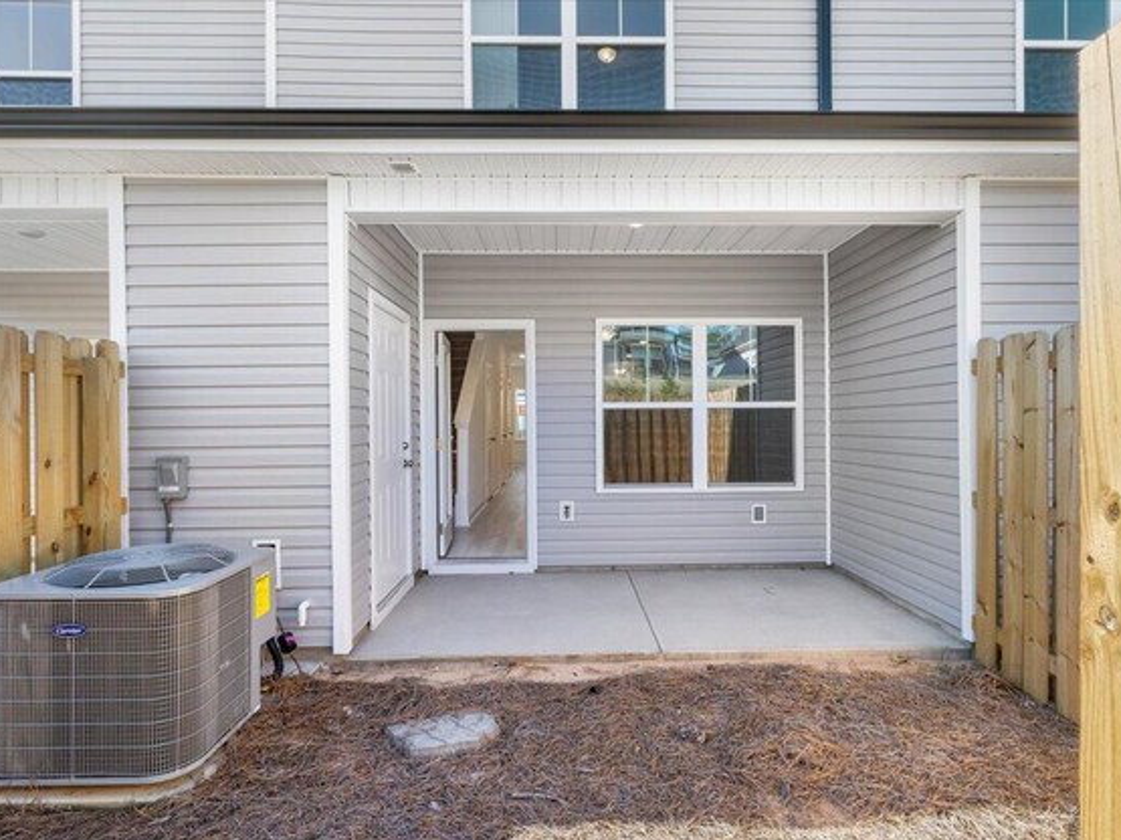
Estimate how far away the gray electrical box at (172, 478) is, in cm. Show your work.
Edge pixels: (171, 455), (171, 501)
Physical size ~ 26.2 cm
Size in pixels = 501 - 455 = 46 px
Focal length ~ 650 px
Depth = focal length * physical size / size in pixels = 650 * 26.2 / 46 = 370.2 cm
